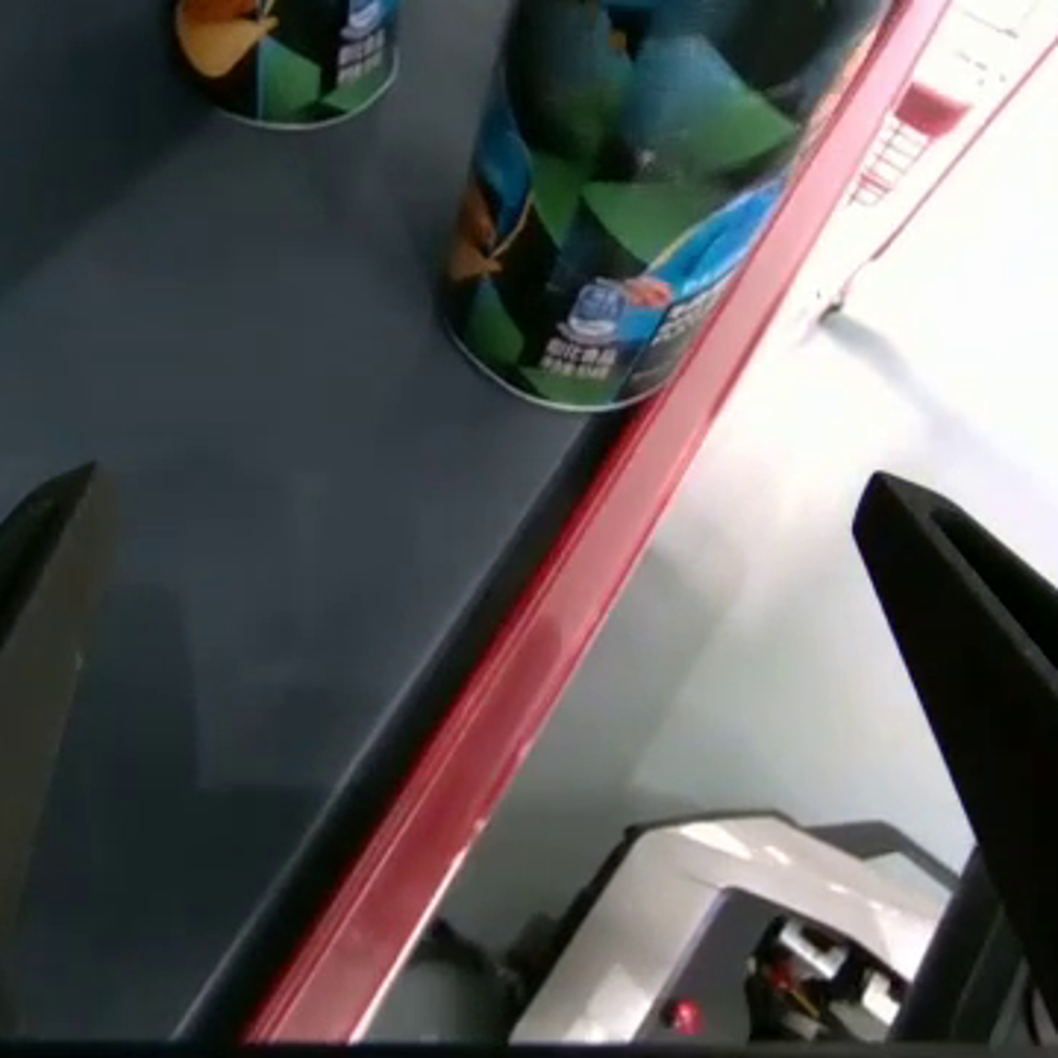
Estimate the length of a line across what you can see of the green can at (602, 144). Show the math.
Actual size ≈ 6.2 cm
Endpoints: (494, 85), (763, 231)
Size in the image = √((763 − 494)² + (231 − 85)²) = 306 px
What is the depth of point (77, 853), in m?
0.186
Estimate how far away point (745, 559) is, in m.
1.321
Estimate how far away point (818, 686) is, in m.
1.255
